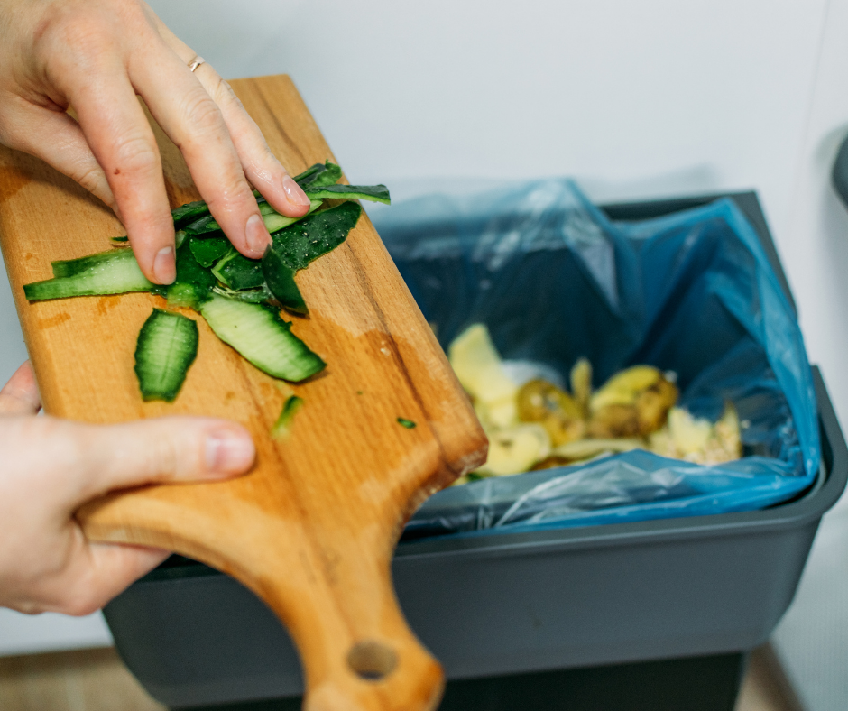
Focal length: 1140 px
(1) Of the two, point <313, 19> and the green cucumber peel @ <92, 277>, which one is farther back?
1: point <313, 19>
2: the green cucumber peel @ <92, 277>
Solution: 1
(2) Please report the distance between the lens and point <817, 207>.
1: 78 cm
2: 53 cm
3: 36 cm
Solution: 1
(3) what depth is point <7, 543> at
1: 90 cm
2: 24 cm
3: 46 cm
4: 12 cm
Solution: 3
